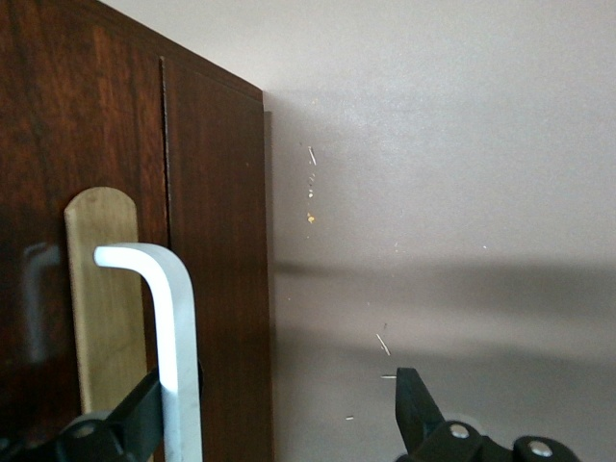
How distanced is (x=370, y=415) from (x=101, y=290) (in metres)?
0.212

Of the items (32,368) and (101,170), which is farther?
(101,170)

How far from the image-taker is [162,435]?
13.6 centimetres

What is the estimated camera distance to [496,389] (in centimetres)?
24.1

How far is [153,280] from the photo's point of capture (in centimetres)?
13.0

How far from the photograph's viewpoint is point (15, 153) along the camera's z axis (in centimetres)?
11.4

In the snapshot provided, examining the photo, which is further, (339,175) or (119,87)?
(339,175)

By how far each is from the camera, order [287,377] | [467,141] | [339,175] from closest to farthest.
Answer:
1. [467,141]
2. [339,175]
3. [287,377]

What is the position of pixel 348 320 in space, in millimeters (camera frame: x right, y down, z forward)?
(27, 62, 269)

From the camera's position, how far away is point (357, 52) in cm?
24.4

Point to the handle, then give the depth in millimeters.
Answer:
(172, 327), 129 millimeters

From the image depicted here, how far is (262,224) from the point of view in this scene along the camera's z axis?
10.52 inches

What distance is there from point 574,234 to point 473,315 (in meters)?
0.076

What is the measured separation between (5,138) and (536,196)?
251 millimetres

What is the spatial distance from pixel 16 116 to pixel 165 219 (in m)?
0.070

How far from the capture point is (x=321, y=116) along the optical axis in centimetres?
25.8

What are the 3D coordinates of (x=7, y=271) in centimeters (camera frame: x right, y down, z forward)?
(-9.2, 1.1, 11.2)

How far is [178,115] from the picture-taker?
0.593 feet
